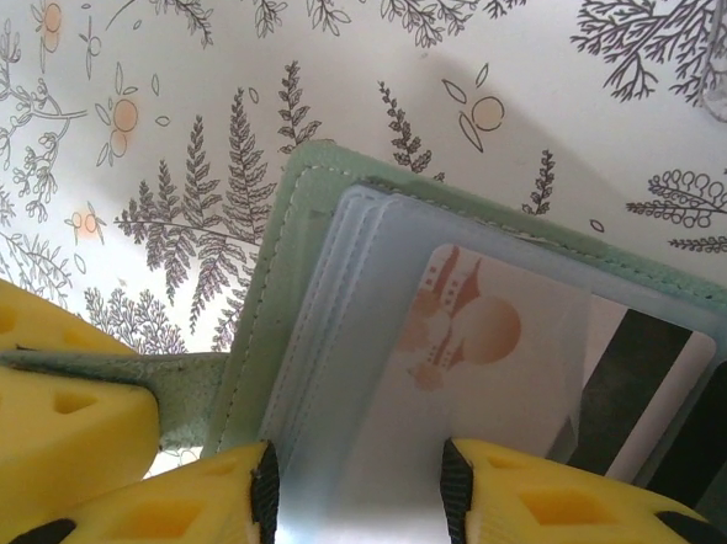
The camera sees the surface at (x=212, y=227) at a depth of 14.9 cm.
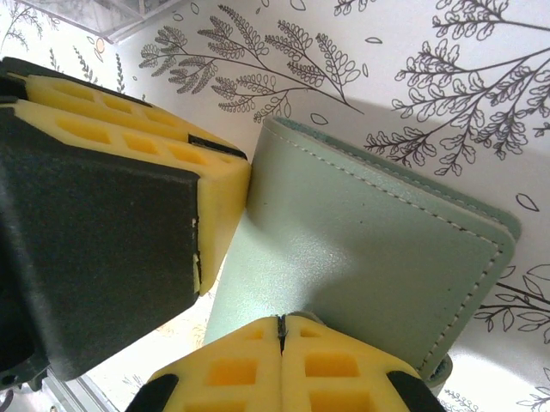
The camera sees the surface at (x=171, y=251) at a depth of 7.5 cm.
